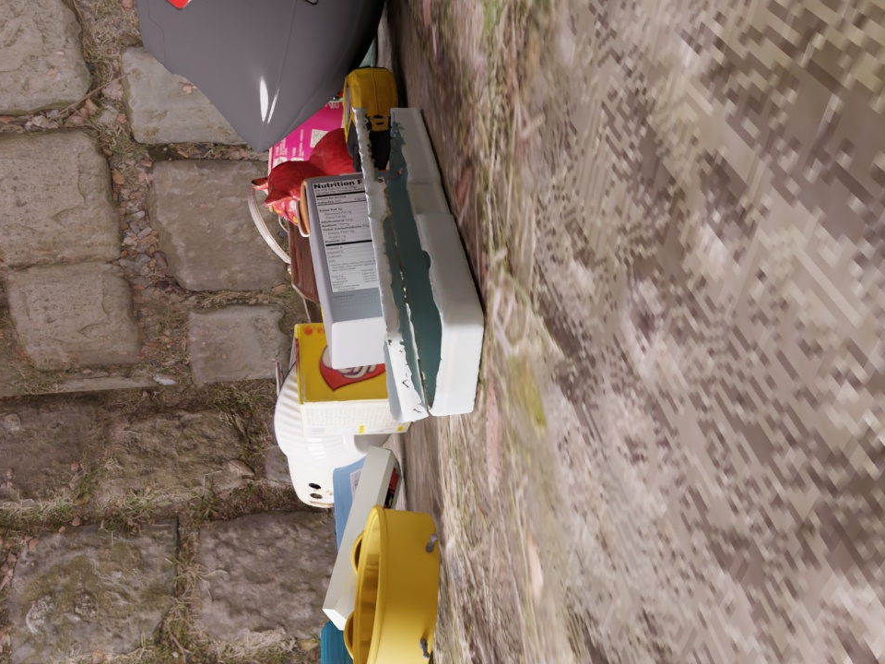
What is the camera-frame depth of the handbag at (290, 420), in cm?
97.1
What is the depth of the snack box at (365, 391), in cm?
61.7
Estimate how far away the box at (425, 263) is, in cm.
45.2
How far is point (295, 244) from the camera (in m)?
1.006
